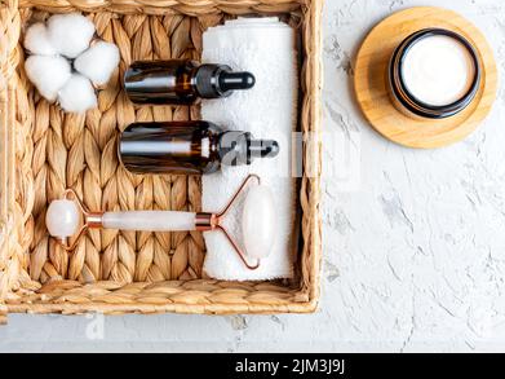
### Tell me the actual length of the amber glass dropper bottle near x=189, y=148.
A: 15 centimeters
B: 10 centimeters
B: 10 centimeters

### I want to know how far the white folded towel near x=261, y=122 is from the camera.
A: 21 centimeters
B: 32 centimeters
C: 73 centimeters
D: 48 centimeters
C: 73 centimeters

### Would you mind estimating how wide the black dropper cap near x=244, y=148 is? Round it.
2 centimeters

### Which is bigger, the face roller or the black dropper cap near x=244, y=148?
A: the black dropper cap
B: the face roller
B: the face roller

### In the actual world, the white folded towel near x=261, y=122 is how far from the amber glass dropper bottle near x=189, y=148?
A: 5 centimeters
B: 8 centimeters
A: 5 centimeters

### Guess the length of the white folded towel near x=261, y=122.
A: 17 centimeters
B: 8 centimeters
A: 17 centimeters

